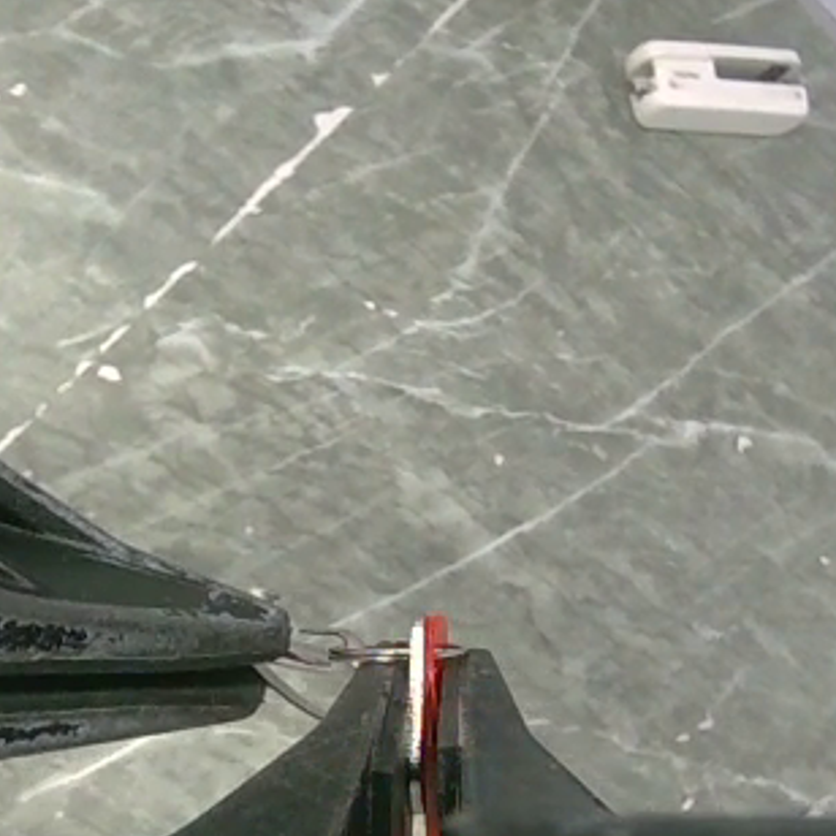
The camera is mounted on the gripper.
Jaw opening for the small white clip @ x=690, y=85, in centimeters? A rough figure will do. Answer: Roughly 4 centimeters.
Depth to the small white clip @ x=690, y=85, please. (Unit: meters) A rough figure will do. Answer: Roughly 0.55 meters.
